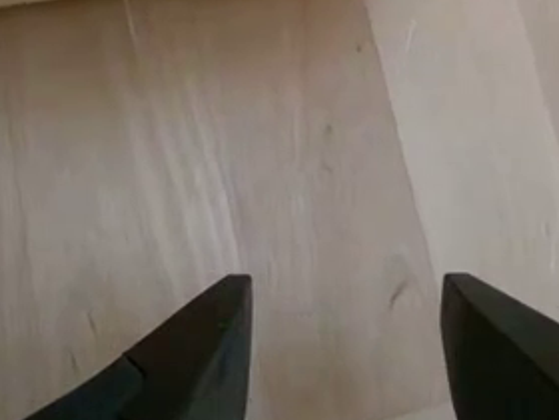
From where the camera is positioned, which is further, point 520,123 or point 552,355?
point 520,123

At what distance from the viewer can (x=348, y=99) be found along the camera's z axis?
16.7 centimetres

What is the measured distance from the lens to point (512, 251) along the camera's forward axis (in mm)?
169

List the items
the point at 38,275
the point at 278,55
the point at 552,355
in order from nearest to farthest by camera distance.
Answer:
the point at 552,355
the point at 38,275
the point at 278,55

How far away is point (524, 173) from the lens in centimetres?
17.4

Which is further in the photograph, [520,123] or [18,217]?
[520,123]

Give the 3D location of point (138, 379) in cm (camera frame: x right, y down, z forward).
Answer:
(-1.5, 1.8, 7.0)

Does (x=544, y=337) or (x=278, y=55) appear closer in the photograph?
(x=544, y=337)

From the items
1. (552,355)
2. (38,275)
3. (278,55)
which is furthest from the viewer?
(278,55)

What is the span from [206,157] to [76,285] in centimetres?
4.2

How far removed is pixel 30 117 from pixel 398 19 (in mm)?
98

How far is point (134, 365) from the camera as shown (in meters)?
0.073

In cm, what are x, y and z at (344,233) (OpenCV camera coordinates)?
(1.6, 0.6, 16.0)

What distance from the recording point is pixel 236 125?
16.0 cm

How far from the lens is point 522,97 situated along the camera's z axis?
7.00 inches

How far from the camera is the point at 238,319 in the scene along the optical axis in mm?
90

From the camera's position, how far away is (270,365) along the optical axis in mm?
151

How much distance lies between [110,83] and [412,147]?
78 millimetres

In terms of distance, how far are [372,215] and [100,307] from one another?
6.9 centimetres

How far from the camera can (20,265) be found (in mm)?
144

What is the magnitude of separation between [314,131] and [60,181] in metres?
0.062

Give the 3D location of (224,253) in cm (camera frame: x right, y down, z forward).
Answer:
(-1.3, 1.0, 15.3)

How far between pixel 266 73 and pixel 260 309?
5.9 cm
